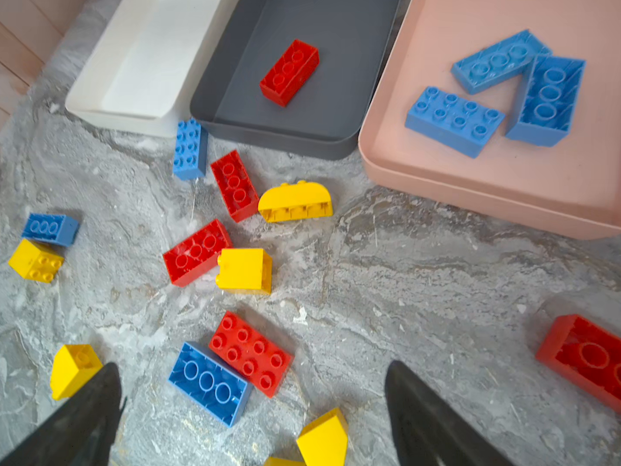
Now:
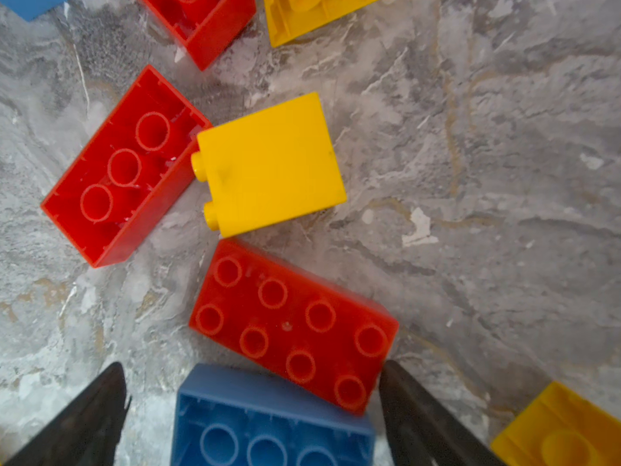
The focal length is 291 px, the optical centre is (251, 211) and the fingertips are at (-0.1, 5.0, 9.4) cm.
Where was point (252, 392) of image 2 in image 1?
[210, 356]
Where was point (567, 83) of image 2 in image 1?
[375, 276]
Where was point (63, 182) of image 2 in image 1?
[173, 249]
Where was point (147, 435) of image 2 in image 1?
[163, 369]
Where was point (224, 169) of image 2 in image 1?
[226, 264]
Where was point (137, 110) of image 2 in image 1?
[207, 232]
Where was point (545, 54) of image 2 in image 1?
[369, 261]
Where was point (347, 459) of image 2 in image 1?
[235, 393]
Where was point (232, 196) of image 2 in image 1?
[225, 274]
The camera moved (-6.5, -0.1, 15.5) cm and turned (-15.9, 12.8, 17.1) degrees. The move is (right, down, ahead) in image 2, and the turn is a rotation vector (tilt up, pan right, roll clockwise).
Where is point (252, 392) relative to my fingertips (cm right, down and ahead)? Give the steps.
Same point in image 1: (210, 356)
Lens distortion: small
Without the rotation = (210, 356) rotated by (15.9, -12.8, -17.1) degrees = (180, 284)
Parallax in y = 284 − 392 = -108 px
Pixels from centre = 284 − 211 = 73 px
Depth = (focal length × move down − pixels from centre × move ahead) / parallax = (291 × (-0.1) − 73 × 15.5) / (-108) = (-29.1 − 1131.5) / (-108) = -1160.6 / (-108) = 10.7 cm
Right of the camera ≈ 0.0 cm
Down from the camera ≈ 6.2 cm
Offset = (right, down, depth) − fingertips = (0.0, 6.2, 10.7) − (-0.1, 5.0, 9.4) = (0.1, 1.2, 1.3) cm
Would closing now pinch that exact spot? maybe
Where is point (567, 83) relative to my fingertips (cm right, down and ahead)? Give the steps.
Same point in image 1: (375, 276)
Lens distortion: small
Without the rotation = (375, 276) rotated by (15.9, -12.8, -17.1) degrees = (304, 166)
Parallax in x = 304 − 567 = -263 px
Pixels from centre = 304 − 251 = 53 px
Depth = (focal length × move right − pixels from centre × move ahead) / parallax = (291 × (-6.5) − 53 × 15.5) / (-263) = (-1891.5 − 821.5) / (-263) = -2713 / (-263) = 10.3 cm
Right of the camera ≈ 11.2 cm
Down from the camera ≈ -4.2 cm
Offset = (right, down, depth) − fingertips = (11.2, -4.2, 10.3) − (-0.1, 5.0, 9.4) = (11.3, -9.2, 0.9) cm
Would closing now pinch that exact spot? no
